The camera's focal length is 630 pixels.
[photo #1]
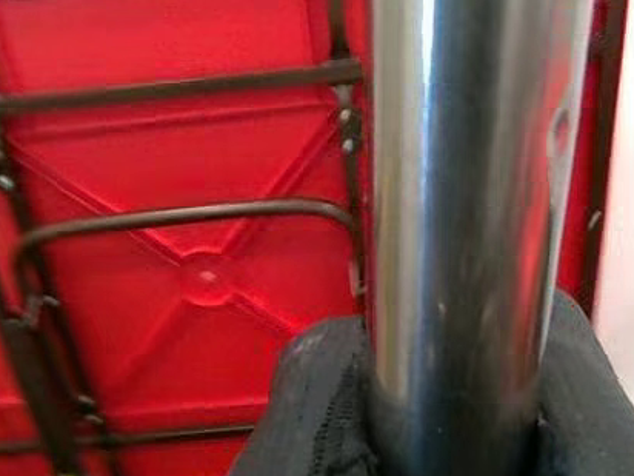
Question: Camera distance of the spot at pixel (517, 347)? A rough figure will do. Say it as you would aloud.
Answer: Six centimetres.

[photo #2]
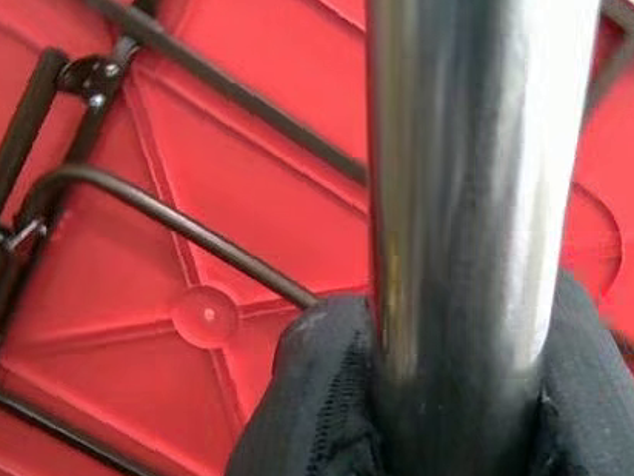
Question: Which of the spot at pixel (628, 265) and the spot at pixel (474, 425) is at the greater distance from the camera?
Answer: The spot at pixel (628, 265).

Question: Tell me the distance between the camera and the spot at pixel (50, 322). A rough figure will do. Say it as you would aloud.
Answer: Sixty-three centimetres.

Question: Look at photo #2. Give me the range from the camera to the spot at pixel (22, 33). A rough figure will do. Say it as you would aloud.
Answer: Fifty-six centimetres.

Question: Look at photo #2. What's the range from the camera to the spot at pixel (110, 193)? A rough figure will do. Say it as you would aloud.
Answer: Fifty-seven centimetres.

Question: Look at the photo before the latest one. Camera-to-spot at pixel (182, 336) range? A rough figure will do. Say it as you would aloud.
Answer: Seventy-four centimetres.

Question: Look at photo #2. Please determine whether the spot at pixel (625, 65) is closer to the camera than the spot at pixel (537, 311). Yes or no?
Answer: No.

